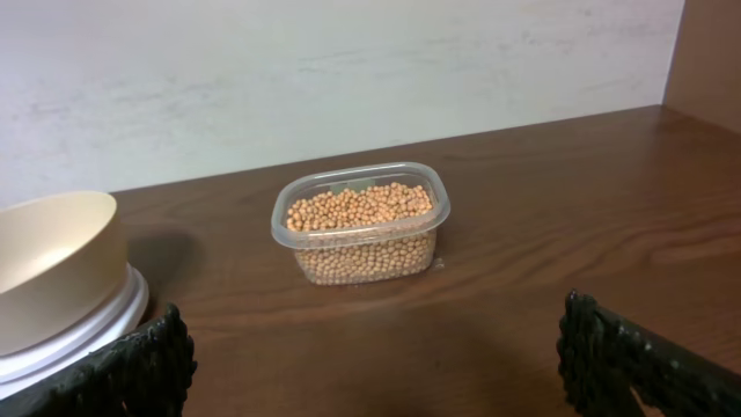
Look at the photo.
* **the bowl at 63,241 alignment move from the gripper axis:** Left by 30.4 centimetres / down by 11.4 centimetres
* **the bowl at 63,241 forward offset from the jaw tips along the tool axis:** 24.8 centimetres
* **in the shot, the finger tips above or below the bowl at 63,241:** Below
